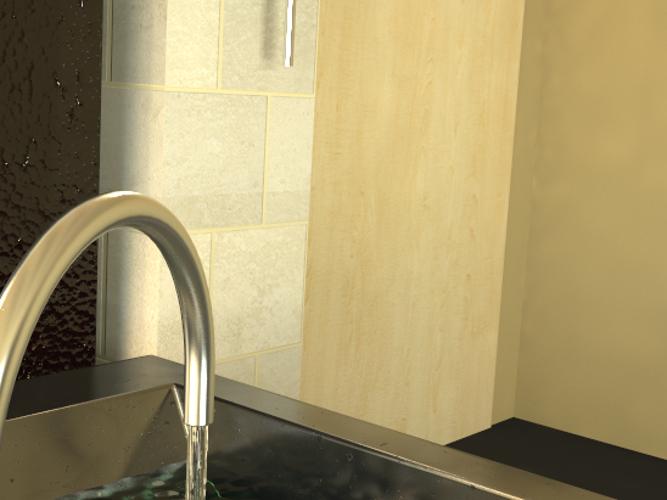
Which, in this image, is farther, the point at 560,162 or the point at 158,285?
the point at 560,162

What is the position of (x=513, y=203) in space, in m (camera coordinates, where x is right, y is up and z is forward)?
(0.67, 0.17, 4.01)

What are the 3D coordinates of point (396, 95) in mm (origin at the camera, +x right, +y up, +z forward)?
(198, 485, 3382)

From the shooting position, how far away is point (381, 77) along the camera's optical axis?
10.9 feet

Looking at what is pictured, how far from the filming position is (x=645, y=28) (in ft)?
12.3

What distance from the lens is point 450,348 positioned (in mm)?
3816

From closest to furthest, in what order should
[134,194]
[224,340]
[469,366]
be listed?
[134,194] < [224,340] < [469,366]

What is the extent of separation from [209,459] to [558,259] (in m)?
2.50

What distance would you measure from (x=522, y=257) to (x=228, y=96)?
1.98 m

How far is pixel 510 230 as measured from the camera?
13.2 ft

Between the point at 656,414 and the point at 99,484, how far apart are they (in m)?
2.63

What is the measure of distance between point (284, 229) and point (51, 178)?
647 millimetres

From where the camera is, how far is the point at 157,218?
614mm

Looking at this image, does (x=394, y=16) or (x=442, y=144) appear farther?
(x=442, y=144)

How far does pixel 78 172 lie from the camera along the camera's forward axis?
86.0 inches

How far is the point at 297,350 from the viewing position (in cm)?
272

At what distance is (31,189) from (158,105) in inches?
13.5

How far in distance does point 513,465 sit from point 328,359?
843 mm

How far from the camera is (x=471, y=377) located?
13.0 ft

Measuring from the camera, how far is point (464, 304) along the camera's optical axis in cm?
384

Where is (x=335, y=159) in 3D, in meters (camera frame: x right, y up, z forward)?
(0.01, 0.27, 3.21)

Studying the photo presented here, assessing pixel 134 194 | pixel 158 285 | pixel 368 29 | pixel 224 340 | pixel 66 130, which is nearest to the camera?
pixel 134 194

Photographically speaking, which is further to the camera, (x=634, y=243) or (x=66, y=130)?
(x=634, y=243)
